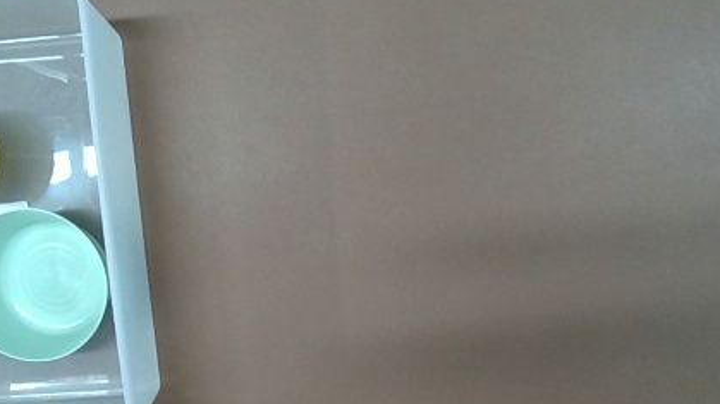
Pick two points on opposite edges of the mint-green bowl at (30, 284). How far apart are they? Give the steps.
Real size ≈ 12.0 cm
Opposite edges: (8, 356), (56, 213)
Size in pixels = √((56 − 8)² + (356 − 213)²) = 151 px
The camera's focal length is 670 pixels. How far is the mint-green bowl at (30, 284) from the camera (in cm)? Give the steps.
Depth = focal length × real size / size in pixels = 670 × 12.0 / 151 = 53.2 cm
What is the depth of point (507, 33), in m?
0.517
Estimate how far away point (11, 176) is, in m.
0.546
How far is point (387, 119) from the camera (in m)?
0.530
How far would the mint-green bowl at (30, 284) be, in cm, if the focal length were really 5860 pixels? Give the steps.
Depth = focal length × real size / size in pixels = 5860 × 12.0 / 151 = 465.7 cm
